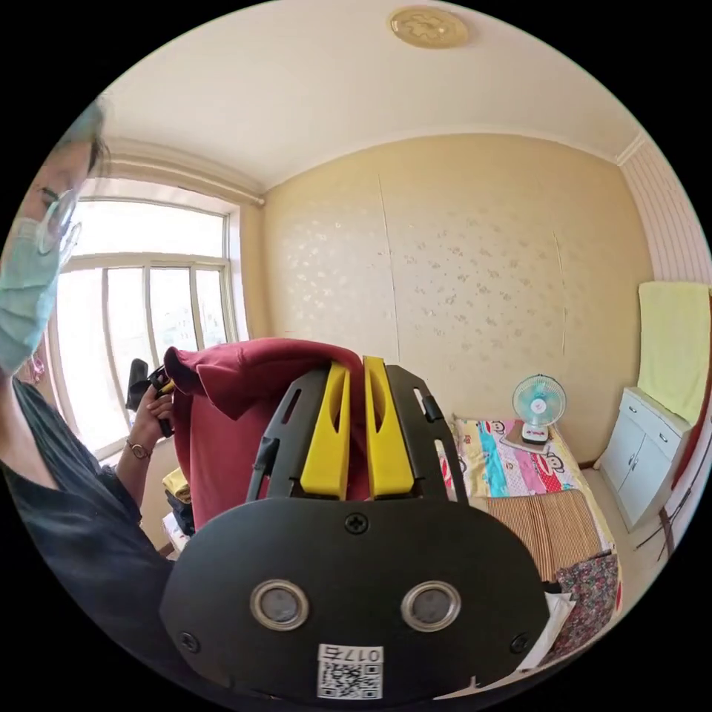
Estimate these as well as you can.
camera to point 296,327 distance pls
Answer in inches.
81.3 in.
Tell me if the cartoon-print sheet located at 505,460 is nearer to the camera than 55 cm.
No.
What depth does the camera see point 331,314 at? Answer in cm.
189.0 cm.
